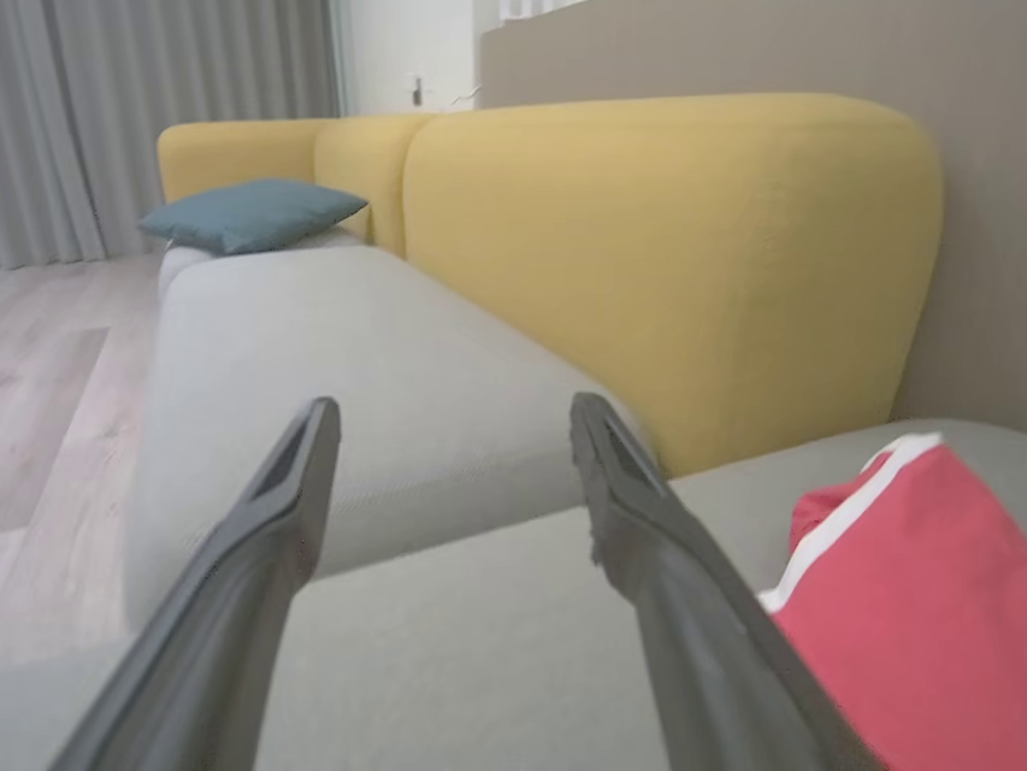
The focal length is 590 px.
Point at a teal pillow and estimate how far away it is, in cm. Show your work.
Pixel: (249, 218)
Edges: (159, 236), (355, 196)
Size in the image = √((355 − 159)² + (236 − 196)²) = 200 px
Actual size ≈ 55.0 cm
Depth = focal length × actual size / size in the image = 590 × 55.0 / 200 = 162.2 cm
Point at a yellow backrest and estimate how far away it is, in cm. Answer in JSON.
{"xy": [694, 236], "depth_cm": 62.5}
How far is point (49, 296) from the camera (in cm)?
250.4
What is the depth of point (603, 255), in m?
0.77
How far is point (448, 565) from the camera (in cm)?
40.6
